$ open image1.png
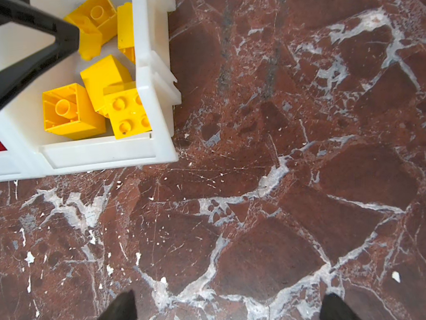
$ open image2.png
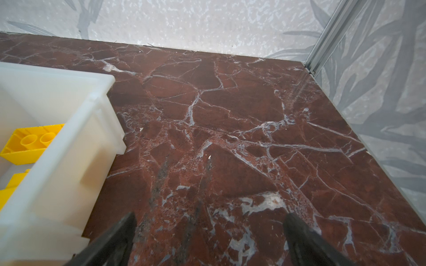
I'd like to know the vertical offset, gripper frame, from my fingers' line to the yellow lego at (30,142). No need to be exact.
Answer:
Target offset 10 millimetres up.
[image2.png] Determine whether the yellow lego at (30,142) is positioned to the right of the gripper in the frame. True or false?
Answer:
False
